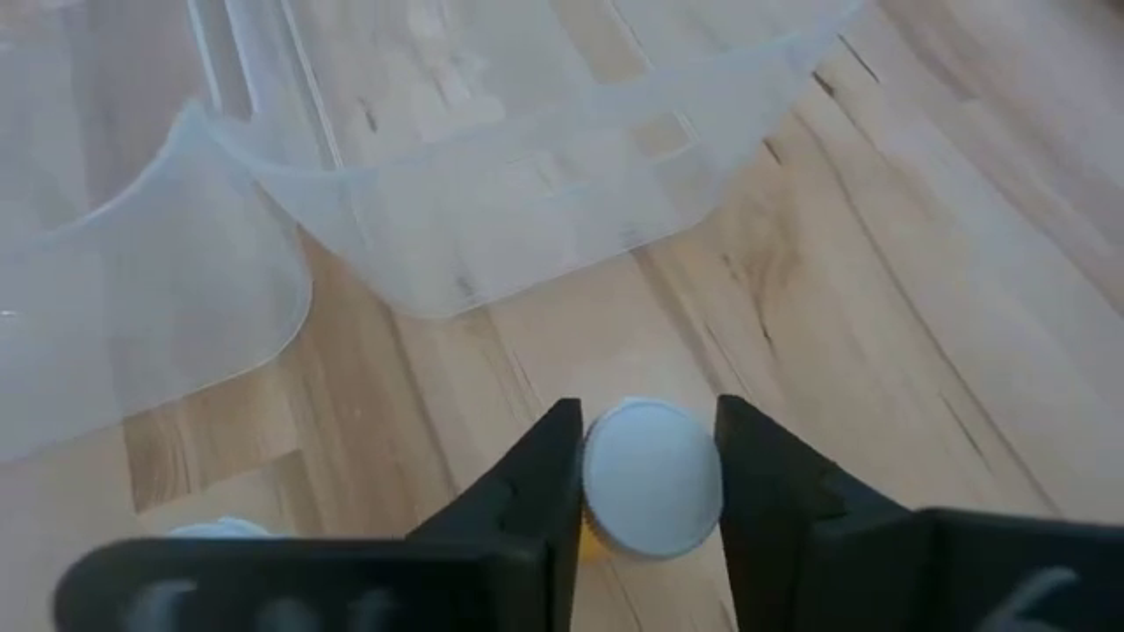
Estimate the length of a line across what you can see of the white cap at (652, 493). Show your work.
Actual size ≈ 2.5 cm
Edges: (652, 401), (652, 557)
Apparent size = 557 - 401 = 156 px
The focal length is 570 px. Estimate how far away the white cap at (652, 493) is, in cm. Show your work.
Depth = focal length * actual size / apparent size = 570 * 2.5 / 156 = 9.1 cm
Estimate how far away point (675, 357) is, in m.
0.169
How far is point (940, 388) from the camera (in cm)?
16.8
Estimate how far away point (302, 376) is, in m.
0.163
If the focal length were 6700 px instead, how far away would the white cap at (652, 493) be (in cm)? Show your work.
Depth = focal length * actual size / apparent size = 6700 * 2.5 / 156 = 107.4 cm
